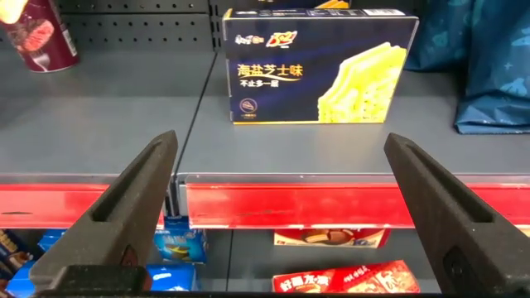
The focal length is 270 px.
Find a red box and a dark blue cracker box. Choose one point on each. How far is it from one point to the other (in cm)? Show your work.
Red box: pixel (385, 277), depth ≈ 47.1 cm
Dark blue cracker box: pixel (315, 59), depth ≈ 24.9 cm
Difference across the image ≈ 34.8 cm
Depth difference = 47.1 - 24.9 = 22.2 cm
Total distance = √(difference across the image² + depth difference²) = √(34.8² + 22.2²) = 41.3 cm
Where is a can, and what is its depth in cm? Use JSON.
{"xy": [30, 19], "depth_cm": 35.0}
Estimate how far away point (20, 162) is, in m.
0.243
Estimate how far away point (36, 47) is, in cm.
36.8
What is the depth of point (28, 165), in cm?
23.9
